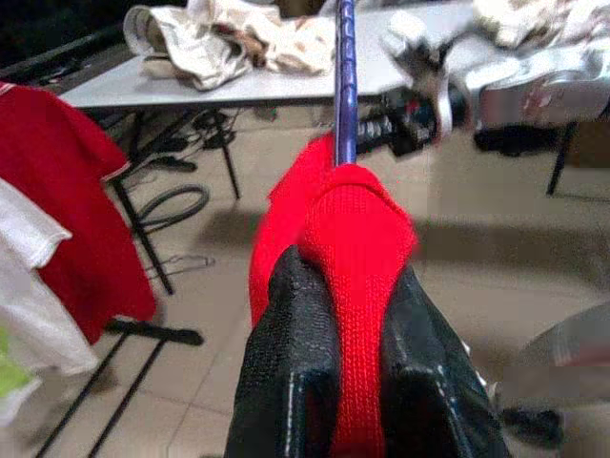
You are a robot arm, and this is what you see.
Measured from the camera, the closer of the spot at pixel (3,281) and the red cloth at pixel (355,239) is the red cloth at pixel (355,239).
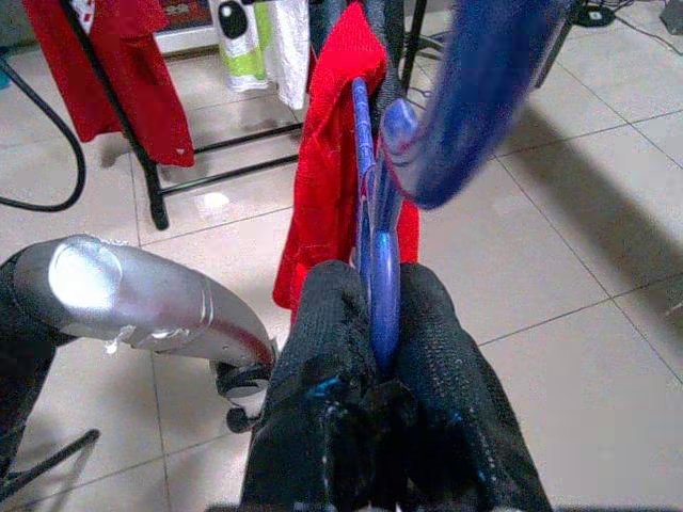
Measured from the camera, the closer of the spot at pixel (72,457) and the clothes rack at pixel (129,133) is the spot at pixel (72,457).
